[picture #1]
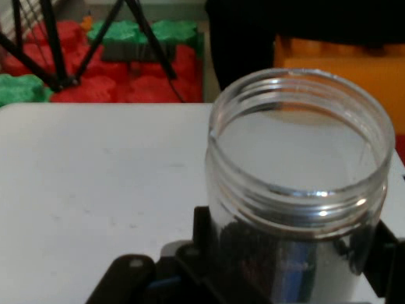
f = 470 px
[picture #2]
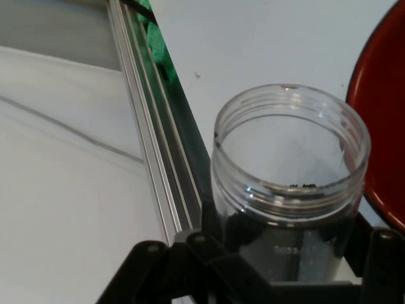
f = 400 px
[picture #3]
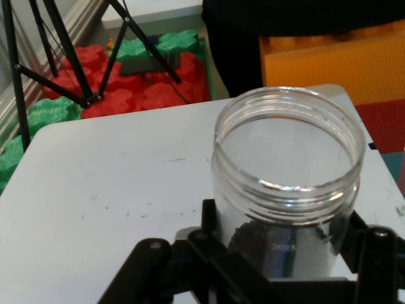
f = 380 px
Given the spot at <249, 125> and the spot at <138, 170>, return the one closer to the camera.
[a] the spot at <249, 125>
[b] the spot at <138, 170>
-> [a]
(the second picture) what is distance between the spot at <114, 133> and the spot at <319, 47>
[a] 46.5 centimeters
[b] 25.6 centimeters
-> [a]
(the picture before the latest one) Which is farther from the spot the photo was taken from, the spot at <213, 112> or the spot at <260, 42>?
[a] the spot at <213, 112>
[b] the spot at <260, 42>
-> [a]
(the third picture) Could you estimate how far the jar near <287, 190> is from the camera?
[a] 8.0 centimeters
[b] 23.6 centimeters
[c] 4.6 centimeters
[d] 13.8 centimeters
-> [d]
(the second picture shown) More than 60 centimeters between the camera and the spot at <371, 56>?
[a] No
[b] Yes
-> [a]
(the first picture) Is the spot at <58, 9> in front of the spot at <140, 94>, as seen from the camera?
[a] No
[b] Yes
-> [a]
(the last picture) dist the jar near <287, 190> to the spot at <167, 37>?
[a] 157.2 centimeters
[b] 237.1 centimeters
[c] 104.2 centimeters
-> [c]
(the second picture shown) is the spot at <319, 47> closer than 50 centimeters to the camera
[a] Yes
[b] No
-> [a]
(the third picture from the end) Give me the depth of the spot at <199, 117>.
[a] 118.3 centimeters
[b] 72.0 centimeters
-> [b]
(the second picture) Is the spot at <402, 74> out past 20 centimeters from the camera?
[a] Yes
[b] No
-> [a]
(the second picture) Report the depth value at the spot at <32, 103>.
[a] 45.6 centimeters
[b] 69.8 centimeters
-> [b]
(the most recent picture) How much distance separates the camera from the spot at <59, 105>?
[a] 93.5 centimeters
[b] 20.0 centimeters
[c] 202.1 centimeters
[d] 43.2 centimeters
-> [a]
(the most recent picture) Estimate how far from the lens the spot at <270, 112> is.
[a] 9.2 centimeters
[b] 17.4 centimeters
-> [b]
